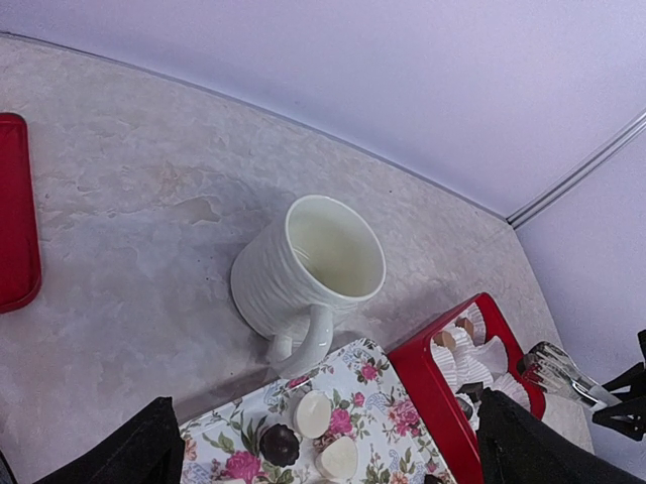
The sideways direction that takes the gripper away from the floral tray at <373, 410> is left.
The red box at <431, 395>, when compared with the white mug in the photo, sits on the right.
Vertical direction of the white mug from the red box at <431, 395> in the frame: up
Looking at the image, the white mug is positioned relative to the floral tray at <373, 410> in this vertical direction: up.
